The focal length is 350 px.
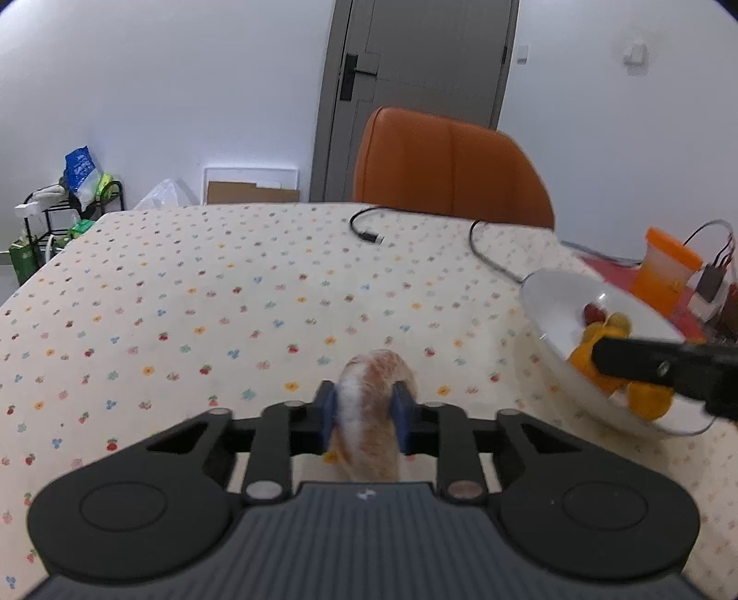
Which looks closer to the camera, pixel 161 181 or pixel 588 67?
pixel 588 67

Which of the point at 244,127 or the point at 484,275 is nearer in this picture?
the point at 484,275

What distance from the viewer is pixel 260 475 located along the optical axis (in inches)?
2.52

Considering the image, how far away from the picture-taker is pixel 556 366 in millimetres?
188

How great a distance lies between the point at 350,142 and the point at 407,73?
43.9 cm

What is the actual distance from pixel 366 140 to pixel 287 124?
110.7 centimetres

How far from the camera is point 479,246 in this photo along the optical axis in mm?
405

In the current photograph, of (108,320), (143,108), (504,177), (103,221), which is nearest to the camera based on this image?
(108,320)

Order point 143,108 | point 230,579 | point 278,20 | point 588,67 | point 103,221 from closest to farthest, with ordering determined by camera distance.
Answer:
point 230,579
point 103,221
point 588,67
point 278,20
point 143,108

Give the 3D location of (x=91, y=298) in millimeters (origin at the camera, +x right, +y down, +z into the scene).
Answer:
(-221, -7, 212)

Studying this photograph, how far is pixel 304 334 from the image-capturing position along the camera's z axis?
0.728 feet

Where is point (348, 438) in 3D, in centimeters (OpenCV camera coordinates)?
(-0.6, 4.9, 12.1)

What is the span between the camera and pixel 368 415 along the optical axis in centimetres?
12.6

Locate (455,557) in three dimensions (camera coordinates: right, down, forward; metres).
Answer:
(0.014, 0.039, 0.041)

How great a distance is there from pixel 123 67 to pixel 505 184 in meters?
1.73

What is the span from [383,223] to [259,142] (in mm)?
1287

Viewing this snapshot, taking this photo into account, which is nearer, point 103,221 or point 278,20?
point 103,221

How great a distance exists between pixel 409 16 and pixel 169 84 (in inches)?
44.92

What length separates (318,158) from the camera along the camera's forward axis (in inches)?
58.12

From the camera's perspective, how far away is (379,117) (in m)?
0.50

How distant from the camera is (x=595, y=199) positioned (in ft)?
3.05

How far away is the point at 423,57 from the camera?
126.5 cm

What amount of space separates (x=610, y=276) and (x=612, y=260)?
0.11m
